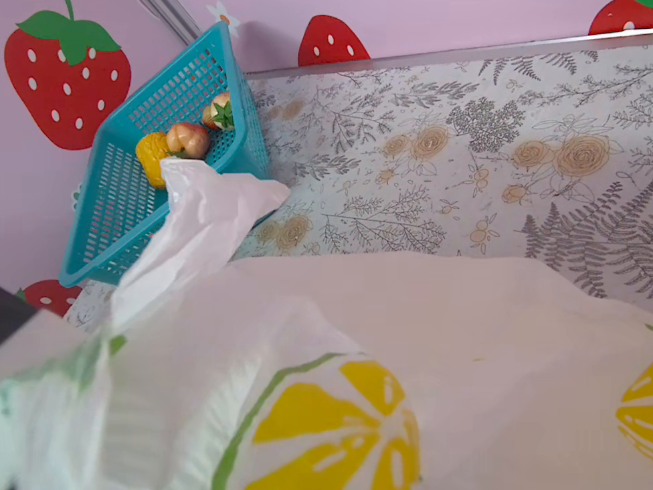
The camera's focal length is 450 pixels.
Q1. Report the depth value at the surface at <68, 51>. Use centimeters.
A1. 71.7 centimeters from the camera.

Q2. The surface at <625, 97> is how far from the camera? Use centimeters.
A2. Its depth is about 34.5 centimeters.

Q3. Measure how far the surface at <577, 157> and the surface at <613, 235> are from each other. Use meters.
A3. About 0.075 meters.

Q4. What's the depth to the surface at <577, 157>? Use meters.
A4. About 0.344 meters from the camera.

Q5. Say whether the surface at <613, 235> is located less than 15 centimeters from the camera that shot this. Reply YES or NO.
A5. NO.

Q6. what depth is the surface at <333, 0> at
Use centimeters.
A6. 58.4 centimeters or so.

